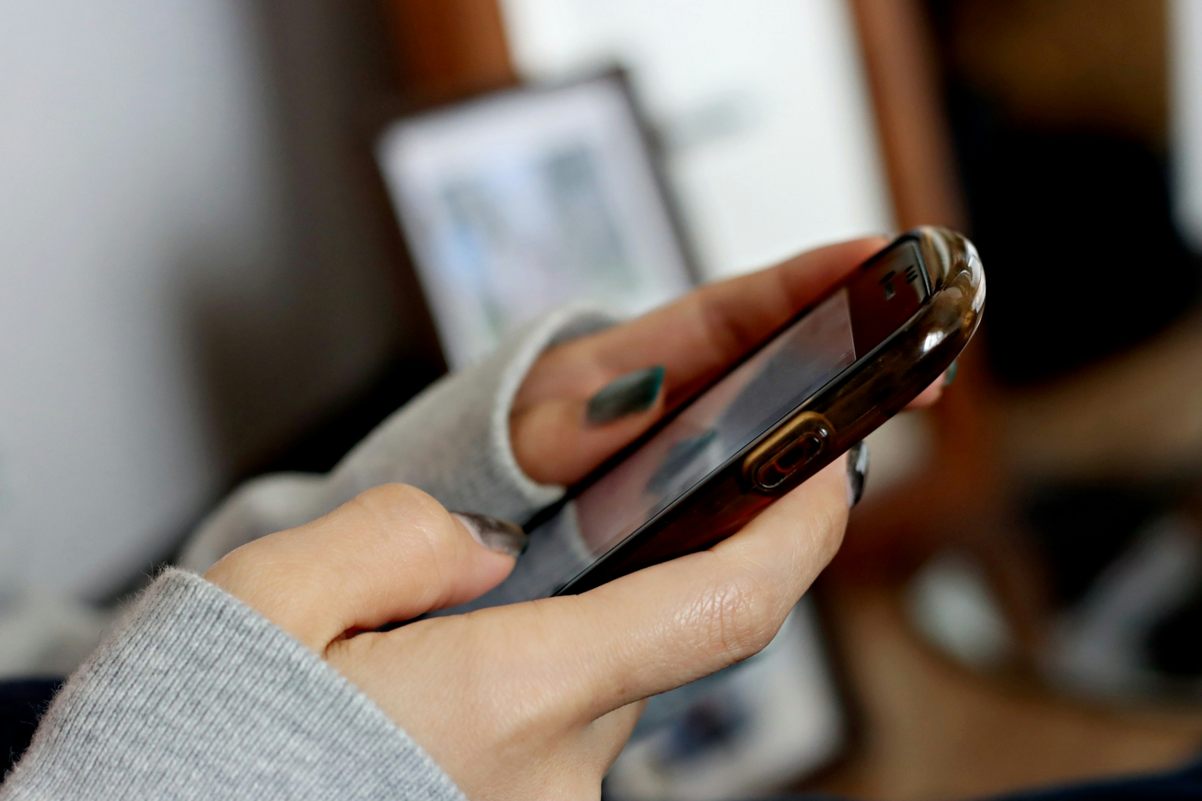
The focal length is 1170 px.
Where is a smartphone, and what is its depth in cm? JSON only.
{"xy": [761, 422], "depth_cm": 20.6}
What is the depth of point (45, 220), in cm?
32.6
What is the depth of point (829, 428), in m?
0.188
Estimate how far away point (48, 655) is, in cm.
27.4
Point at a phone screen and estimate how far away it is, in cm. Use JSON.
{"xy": [719, 427], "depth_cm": 22.2}
